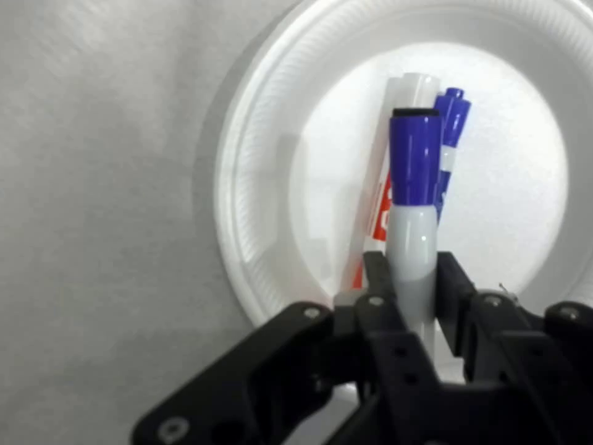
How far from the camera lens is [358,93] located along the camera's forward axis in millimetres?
218

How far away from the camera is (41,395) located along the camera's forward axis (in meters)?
0.247

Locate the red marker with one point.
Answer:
(383, 210)

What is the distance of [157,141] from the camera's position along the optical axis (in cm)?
22.7

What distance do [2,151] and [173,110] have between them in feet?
0.270

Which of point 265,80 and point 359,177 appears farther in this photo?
point 359,177

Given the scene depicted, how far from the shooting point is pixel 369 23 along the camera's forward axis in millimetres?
202

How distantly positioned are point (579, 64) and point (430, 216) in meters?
0.138

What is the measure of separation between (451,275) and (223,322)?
141 mm

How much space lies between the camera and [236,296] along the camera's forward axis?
244 mm

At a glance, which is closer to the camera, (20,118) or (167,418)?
(167,418)

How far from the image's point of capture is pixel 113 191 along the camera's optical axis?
230 mm

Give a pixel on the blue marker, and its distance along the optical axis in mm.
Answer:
(452, 117), 222 mm

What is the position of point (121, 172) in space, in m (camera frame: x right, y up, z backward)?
(-0.086, 0.025, -0.229)

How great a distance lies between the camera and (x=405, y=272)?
0.156 meters

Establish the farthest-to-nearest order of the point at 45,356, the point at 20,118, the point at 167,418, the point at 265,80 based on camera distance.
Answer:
the point at 45,356, the point at 20,118, the point at 265,80, the point at 167,418

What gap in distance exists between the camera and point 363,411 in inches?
3.53

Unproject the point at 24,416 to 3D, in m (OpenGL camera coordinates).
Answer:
(-0.144, -0.103, -0.249)

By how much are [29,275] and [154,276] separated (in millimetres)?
60
